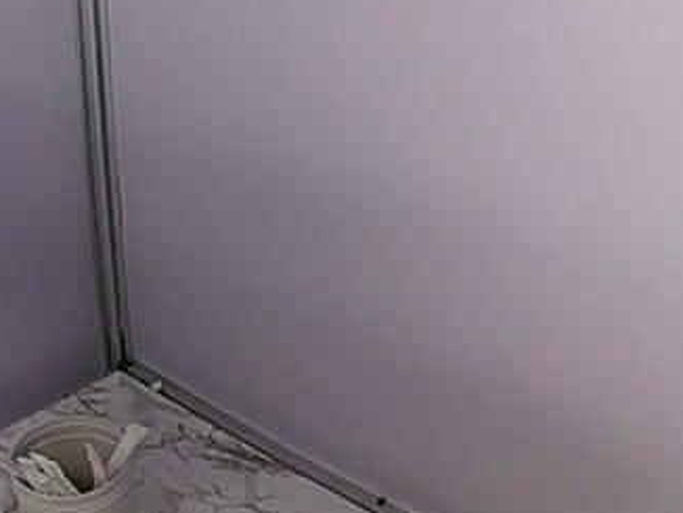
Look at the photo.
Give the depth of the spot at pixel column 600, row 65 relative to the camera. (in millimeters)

500

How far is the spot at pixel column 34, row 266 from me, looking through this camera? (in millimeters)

843

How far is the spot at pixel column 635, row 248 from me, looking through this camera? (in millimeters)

528

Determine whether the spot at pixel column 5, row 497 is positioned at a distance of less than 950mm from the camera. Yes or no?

Yes

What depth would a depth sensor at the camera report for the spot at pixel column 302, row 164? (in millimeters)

696

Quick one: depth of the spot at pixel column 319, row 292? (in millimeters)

735

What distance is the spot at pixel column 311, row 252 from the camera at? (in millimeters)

726

